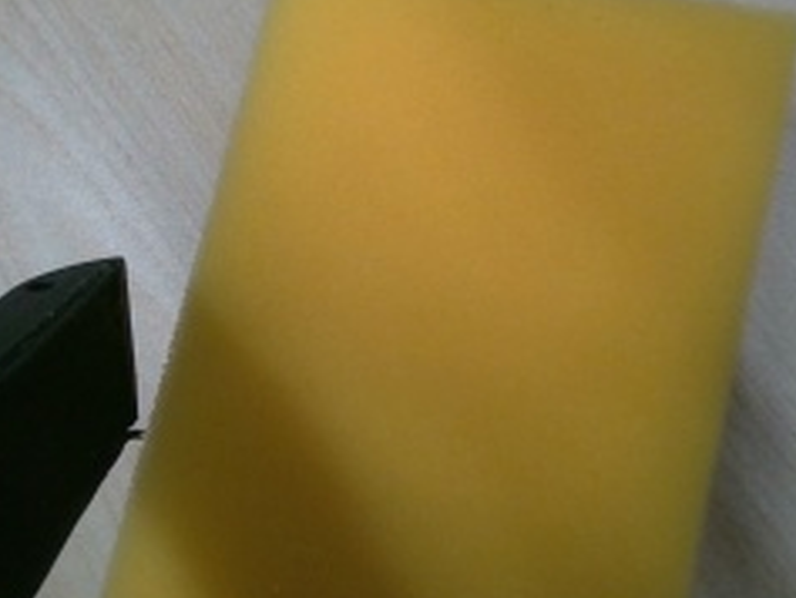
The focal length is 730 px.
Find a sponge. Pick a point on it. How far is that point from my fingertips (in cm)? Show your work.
Where the fingertips would meet: at (456, 274), depth ≈ 11.2 cm
Sponge: at (478, 314), depth ≈ 9.4 cm
Forward = object depth − fingertip depth = 9.4 − 11.2 = -1.8 cm
Right of the fingertips ≈ 0.1 cm
Down from the fingertips ≈ 0.4 cm
Distance = √(forward² + right² + down²) = √((-1.8)² + 0.1² + 0.4²) = 1.8 cm
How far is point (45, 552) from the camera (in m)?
0.069
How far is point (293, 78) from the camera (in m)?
0.101
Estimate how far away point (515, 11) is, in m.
0.098
